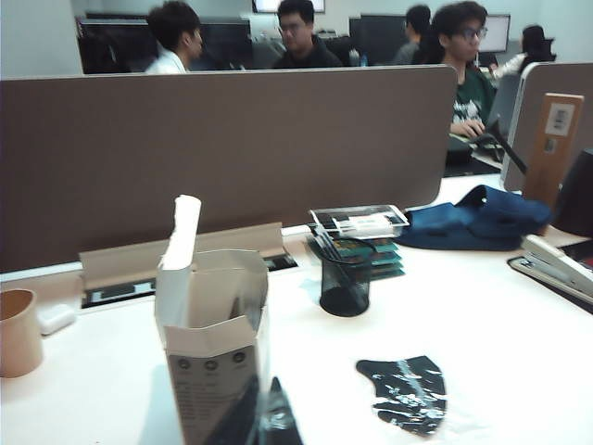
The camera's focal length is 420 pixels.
As the crow flies, the spot at (x=556, y=262) to the mask box @ (x=212, y=344) is 24.9 inches.
As the crow flies, the spot at (x=94, y=29) to the spot at (x=317, y=284) is 143.5 inches.
As the crow flies, the spot at (x=423, y=376) to the spot at (x=94, y=362) is 17.1 inches.
As the crow flies, the spot at (x=576, y=194) to the spot at (x=318, y=419) is 30.1 inches.
